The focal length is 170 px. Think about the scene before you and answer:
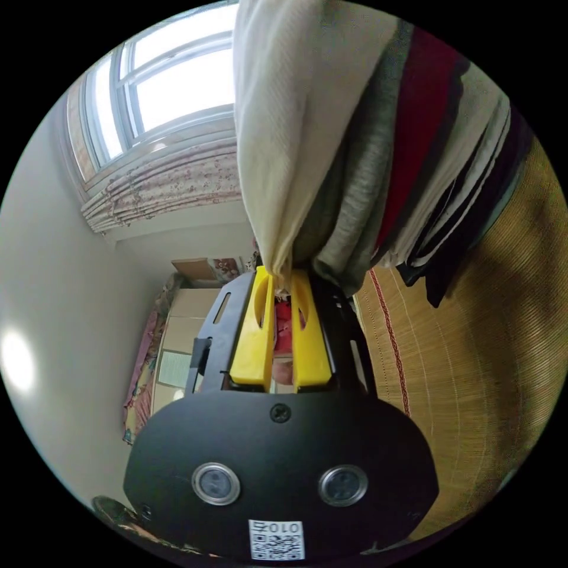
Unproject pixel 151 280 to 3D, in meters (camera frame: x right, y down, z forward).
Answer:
(-2.187, -0.145, 2.194)

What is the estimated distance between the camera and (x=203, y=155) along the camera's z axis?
0.933 m

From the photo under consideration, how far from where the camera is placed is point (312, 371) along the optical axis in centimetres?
6.3

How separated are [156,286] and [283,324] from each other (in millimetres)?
2302

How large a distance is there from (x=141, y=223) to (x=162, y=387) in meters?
1.956

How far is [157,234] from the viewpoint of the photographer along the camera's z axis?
1548 millimetres

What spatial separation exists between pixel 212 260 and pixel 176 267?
603 mm

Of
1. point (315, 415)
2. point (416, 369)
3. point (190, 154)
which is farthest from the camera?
point (190, 154)

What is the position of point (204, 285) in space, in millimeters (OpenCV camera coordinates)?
(-1323, -68, 2547)

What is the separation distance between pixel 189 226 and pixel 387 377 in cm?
196.0

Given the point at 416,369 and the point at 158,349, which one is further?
the point at 158,349

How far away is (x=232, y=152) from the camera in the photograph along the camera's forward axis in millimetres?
944

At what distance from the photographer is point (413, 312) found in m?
0.314

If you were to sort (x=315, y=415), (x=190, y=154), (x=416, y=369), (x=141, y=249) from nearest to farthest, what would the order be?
(x=315, y=415) < (x=416, y=369) < (x=190, y=154) < (x=141, y=249)

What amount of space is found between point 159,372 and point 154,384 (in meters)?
0.189

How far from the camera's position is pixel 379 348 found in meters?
0.457

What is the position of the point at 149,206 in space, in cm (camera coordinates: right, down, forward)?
(-121.6, -74.7, 108.6)

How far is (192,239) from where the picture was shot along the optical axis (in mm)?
1736

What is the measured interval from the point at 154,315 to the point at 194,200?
1867mm

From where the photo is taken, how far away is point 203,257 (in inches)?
79.88

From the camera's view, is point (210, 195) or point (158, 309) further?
point (158, 309)

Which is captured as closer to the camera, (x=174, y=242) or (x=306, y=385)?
(x=306, y=385)

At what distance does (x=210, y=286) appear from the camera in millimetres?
2582
